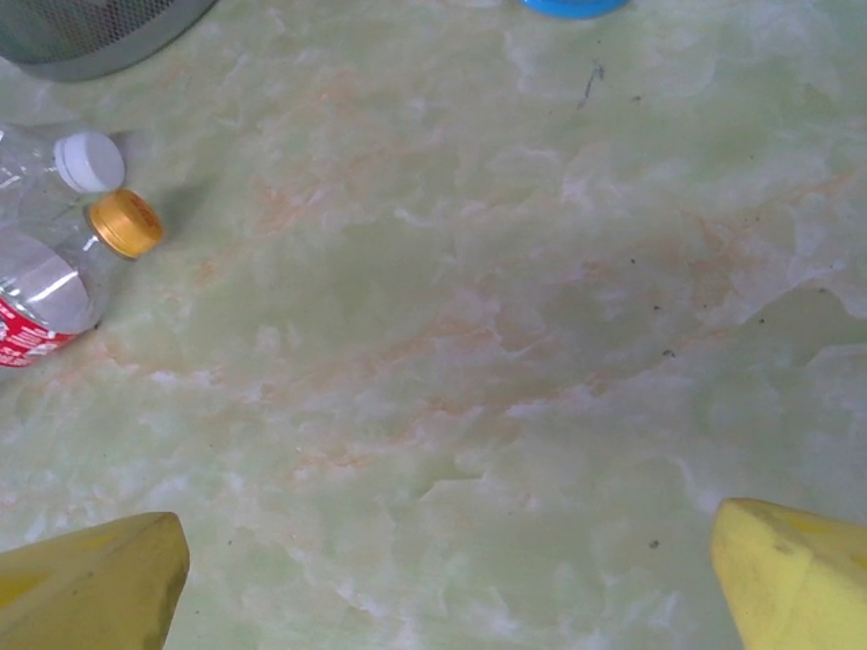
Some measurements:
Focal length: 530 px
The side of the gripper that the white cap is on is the left.
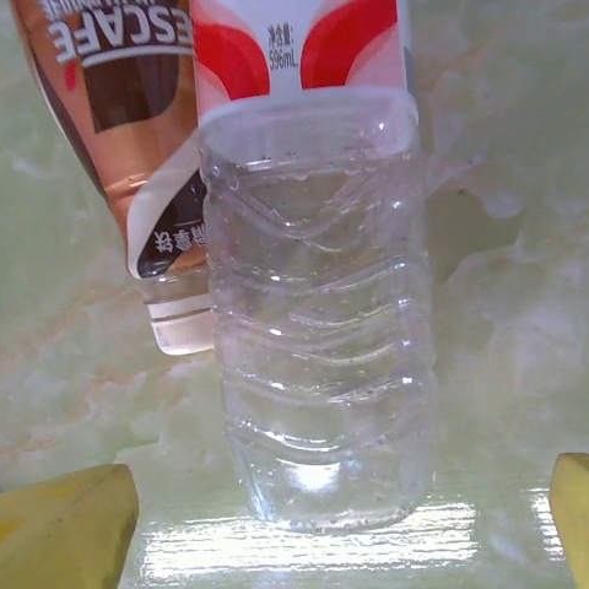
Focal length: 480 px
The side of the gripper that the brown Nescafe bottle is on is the left.
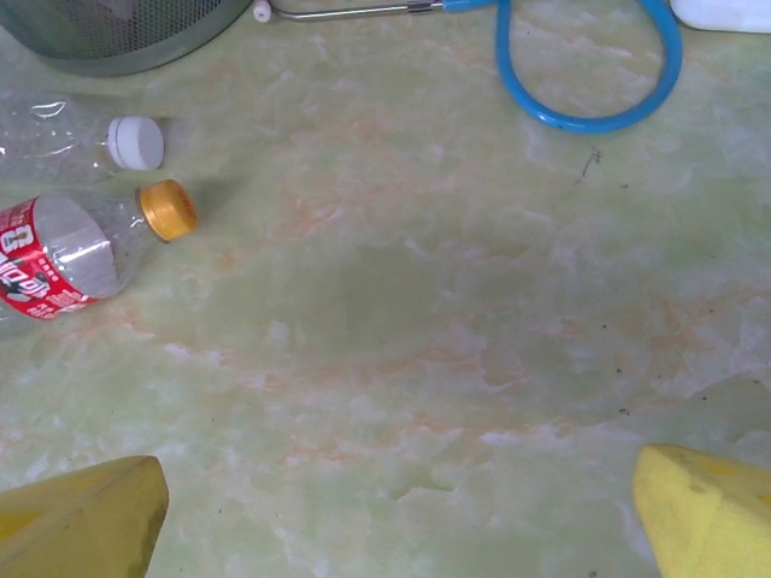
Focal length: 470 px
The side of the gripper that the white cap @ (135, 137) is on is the left.
